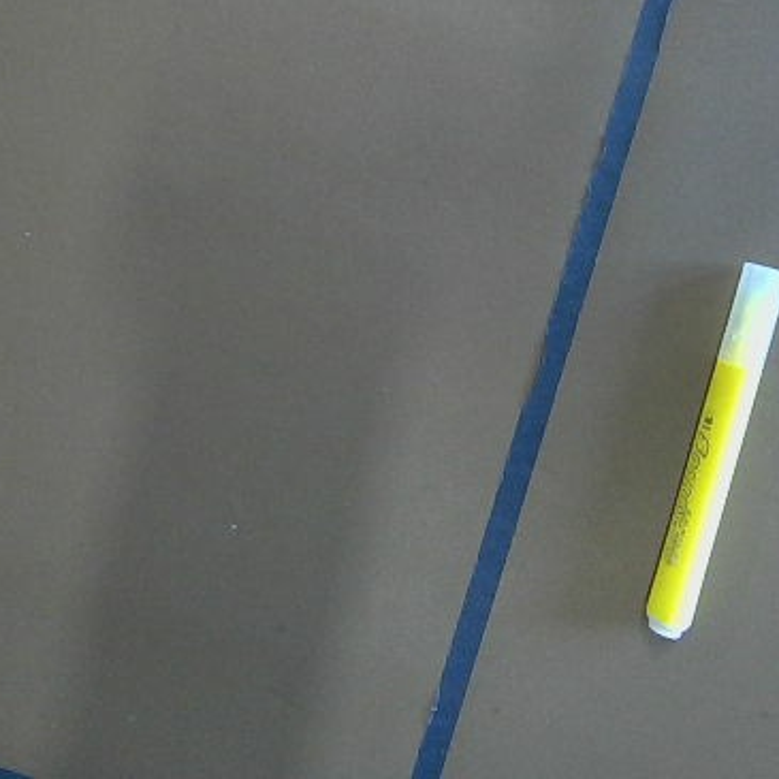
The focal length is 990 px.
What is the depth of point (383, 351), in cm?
35.5
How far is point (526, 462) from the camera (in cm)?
35.3
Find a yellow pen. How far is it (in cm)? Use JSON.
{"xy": [718, 447], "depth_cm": 33.9}
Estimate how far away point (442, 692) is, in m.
0.356
